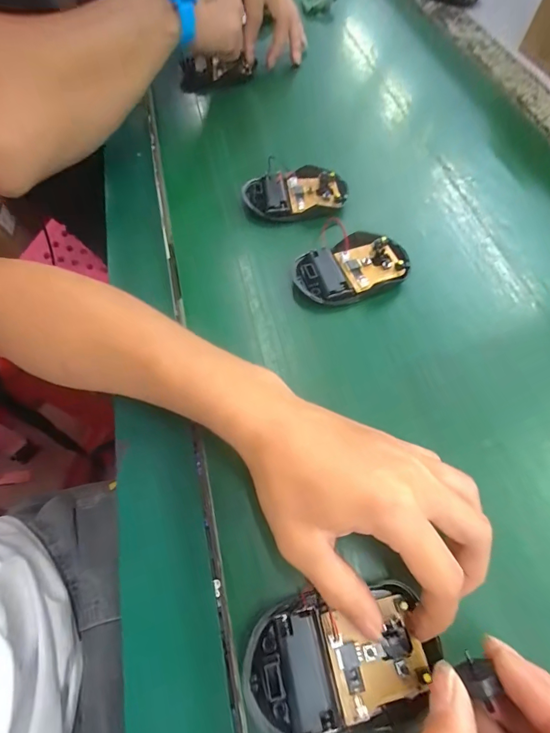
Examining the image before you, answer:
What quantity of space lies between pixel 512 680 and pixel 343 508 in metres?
0.088

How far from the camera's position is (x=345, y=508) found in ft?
0.539

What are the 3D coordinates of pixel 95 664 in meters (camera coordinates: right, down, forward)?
(-0.156, 0.259, 0.322)

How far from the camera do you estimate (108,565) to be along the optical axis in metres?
0.348

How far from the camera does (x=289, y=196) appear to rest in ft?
1.143

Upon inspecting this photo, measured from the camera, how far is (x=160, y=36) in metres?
0.322

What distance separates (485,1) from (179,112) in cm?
71.5

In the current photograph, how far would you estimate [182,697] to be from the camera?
21.8 centimetres

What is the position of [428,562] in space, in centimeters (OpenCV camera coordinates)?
(6.7, 8.5, 16.2)

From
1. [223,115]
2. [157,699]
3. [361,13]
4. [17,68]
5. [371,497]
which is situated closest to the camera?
[371,497]

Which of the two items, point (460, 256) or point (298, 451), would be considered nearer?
point (298, 451)

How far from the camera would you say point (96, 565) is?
0.349 m

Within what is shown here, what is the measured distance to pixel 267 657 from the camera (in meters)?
0.187

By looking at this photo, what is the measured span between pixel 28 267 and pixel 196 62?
37.0cm

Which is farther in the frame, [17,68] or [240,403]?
[17,68]

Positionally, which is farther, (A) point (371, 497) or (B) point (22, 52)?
(B) point (22, 52)

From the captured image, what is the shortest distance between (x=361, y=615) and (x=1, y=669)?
0.867ft

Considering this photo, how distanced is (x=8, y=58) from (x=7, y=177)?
0.081 meters

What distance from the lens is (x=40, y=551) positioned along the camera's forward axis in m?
0.356

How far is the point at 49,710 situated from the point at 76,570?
0.334ft

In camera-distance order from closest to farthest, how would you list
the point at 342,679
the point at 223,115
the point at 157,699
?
the point at 342,679 < the point at 157,699 < the point at 223,115

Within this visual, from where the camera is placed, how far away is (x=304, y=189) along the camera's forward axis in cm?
35.3

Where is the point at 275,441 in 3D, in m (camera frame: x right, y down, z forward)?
(0.000, 0.037, 0.182)
